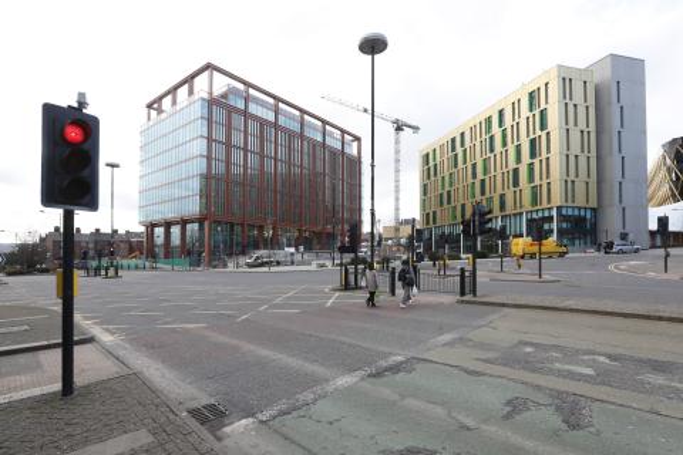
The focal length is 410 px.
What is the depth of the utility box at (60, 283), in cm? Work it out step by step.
Endpoints: (60, 268), (60, 298)
Actual span ≈ 35.0 cm
Apparent span = 298 − 268 = 30 px
Depth = focal length × actual span ÷ apparent span = 410 × 35.0 ÷ 30 = 478.3 cm
